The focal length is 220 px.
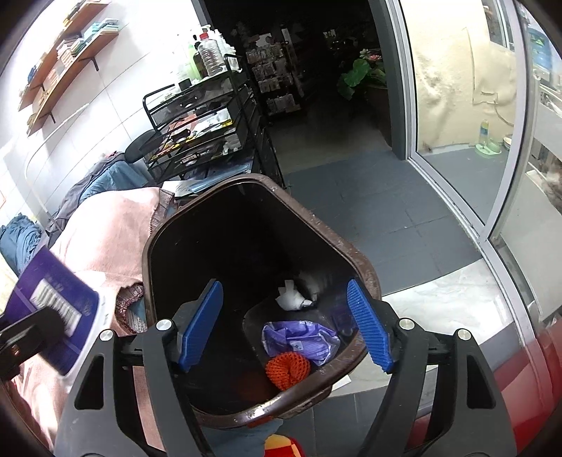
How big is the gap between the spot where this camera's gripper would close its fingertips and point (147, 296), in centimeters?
17.9

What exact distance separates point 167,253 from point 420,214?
1.092 meters

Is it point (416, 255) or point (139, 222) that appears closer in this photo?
point (139, 222)

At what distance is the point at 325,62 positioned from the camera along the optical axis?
2643 mm

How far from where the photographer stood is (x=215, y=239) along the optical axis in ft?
1.160

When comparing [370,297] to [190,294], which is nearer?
[370,297]

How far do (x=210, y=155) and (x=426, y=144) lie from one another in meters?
1.340

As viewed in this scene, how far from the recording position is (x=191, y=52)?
0.569 meters

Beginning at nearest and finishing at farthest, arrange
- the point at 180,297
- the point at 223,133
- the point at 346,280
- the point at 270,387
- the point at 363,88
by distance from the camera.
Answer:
the point at 346,280 → the point at 180,297 → the point at 270,387 → the point at 223,133 → the point at 363,88

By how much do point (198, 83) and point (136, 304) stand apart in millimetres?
684

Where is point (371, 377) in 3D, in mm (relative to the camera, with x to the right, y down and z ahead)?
(281, 490, 542)

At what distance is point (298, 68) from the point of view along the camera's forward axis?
8.897 feet

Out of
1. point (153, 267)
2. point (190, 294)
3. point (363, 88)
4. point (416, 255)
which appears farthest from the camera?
point (363, 88)

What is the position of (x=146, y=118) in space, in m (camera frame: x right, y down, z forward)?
(-0.850, -0.668, 1.002)

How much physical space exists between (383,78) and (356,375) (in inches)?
81.31

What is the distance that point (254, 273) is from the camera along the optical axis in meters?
0.436

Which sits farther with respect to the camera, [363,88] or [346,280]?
[363,88]

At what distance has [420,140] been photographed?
44.92 inches

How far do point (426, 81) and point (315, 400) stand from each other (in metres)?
1.506

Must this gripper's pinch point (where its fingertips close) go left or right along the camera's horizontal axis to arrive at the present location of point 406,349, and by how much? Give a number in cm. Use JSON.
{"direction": "right", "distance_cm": 4.1}

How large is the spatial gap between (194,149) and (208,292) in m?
0.585

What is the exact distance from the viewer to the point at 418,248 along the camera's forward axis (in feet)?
2.723

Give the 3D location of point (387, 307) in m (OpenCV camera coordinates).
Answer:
(0.046, 0.036, 0.084)

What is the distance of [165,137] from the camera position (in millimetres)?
575

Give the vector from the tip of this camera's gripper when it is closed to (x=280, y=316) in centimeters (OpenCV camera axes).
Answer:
(-1.1, 16.3, 32.9)

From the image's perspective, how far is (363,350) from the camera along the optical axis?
0.381 ft

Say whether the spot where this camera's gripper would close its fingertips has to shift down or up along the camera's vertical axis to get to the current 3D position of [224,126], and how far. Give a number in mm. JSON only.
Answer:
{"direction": "up", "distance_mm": 318}
